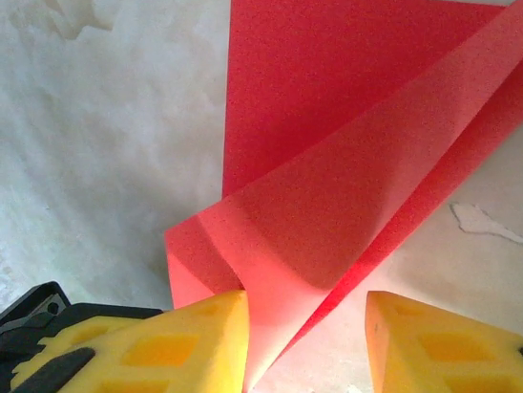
How far does the paper @ (315, 78) lie from the point of view of this shot? No need to be exact. Tell me briefly.
=> 0.10 meters, roughly.
Which horizontal and vertical shift centers the end effector on the paper @ (315, 78)? No need to be exact. Answer in a sentence.
=> You'd go 0.00 meters to the right and 0.05 meters up.
